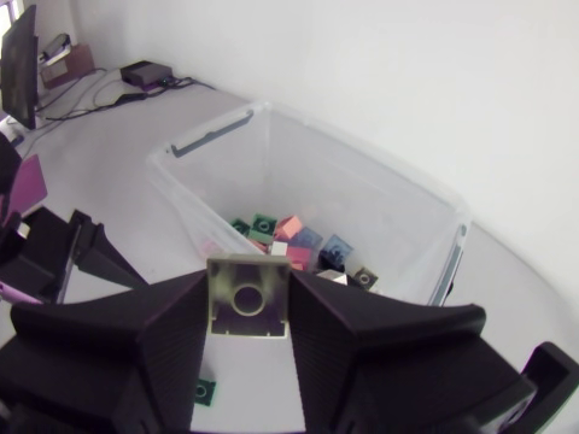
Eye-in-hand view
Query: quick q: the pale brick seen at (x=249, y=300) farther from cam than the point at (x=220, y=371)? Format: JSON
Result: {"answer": false}
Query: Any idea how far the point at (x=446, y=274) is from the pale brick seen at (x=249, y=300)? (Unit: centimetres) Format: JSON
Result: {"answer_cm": 17}
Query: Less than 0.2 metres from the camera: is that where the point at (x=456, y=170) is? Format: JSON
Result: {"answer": false}
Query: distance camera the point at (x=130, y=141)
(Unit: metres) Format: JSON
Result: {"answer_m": 0.55}
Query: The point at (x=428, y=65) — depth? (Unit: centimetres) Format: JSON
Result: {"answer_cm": 38}
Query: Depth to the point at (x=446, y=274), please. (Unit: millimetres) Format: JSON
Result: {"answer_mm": 192}
